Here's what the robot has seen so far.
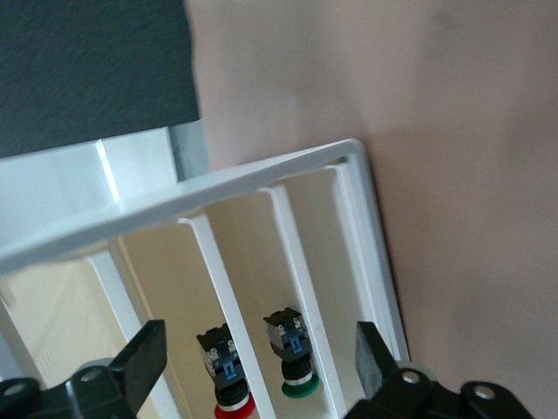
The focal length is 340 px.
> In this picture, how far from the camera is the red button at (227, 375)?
290 millimeters
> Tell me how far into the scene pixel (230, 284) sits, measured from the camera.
251 millimeters
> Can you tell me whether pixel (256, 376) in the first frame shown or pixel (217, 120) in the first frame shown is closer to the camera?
pixel (256, 376) in the first frame shown
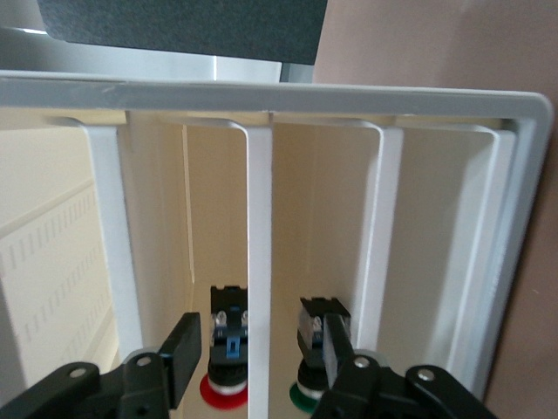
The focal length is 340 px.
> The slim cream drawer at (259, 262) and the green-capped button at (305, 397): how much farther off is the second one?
89 millimeters
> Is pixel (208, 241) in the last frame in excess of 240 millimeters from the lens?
yes
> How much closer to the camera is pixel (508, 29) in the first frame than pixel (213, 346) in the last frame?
41 millimeters
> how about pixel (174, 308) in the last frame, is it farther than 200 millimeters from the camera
yes
